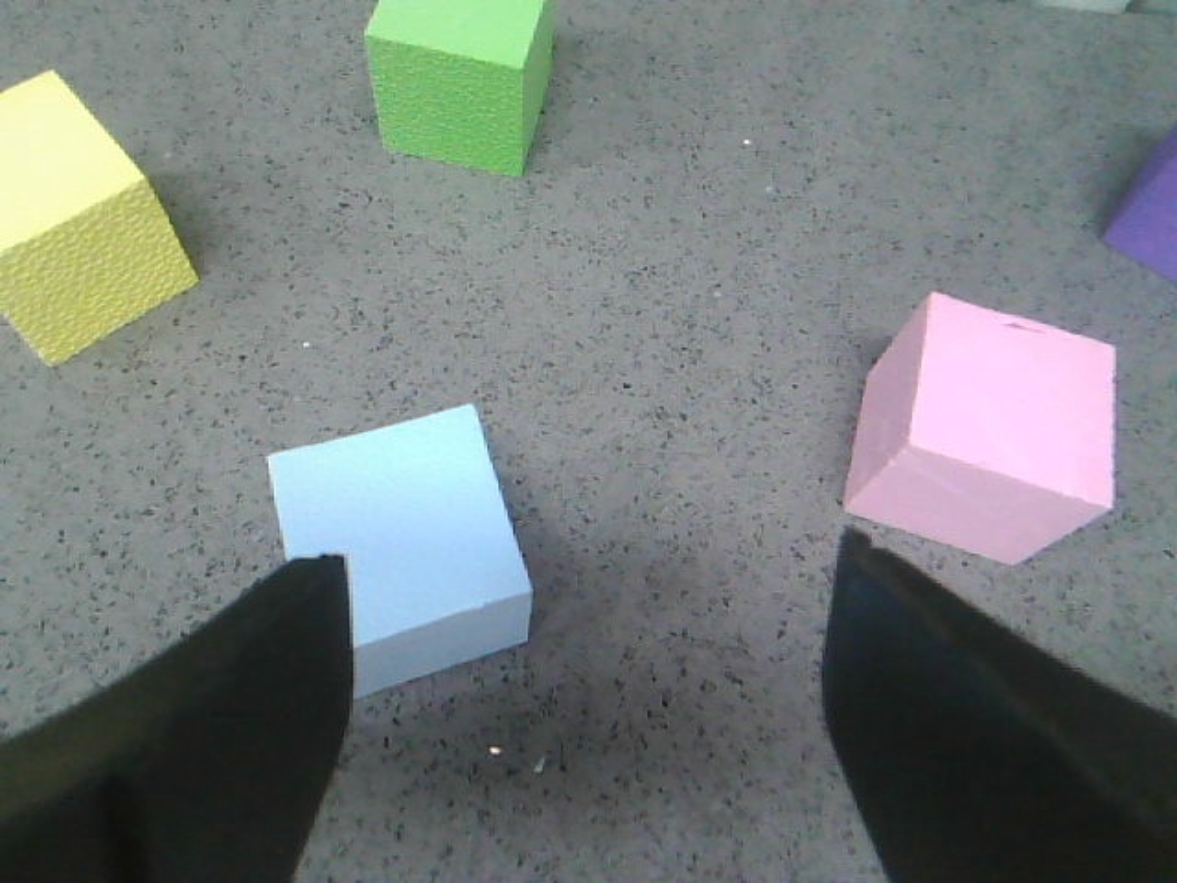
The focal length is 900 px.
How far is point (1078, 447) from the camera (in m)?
0.278
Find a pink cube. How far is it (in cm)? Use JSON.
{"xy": [986, 422], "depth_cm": 28.0}
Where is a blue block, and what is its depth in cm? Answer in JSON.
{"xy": [401, 497], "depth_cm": 25.1}
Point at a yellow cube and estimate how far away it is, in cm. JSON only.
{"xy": [92, 252], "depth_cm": 30.1}
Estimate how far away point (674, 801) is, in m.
0.278
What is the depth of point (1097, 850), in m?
0.066
